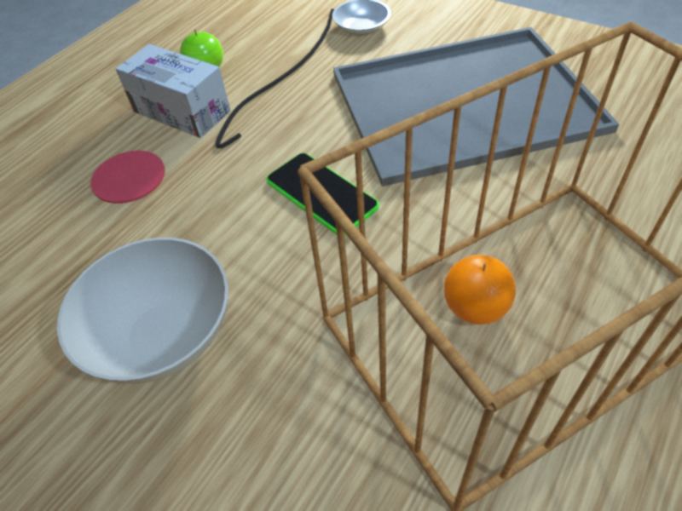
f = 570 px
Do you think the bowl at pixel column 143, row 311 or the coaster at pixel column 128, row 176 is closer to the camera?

the bowl

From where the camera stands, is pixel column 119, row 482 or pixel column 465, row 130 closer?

pixel column 119, row 482

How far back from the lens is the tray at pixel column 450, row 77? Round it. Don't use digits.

eighty-four centimetres

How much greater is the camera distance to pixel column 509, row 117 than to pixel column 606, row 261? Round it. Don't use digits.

fifteen centimetres

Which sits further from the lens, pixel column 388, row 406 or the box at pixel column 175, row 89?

the box at pixel column 175, row 89

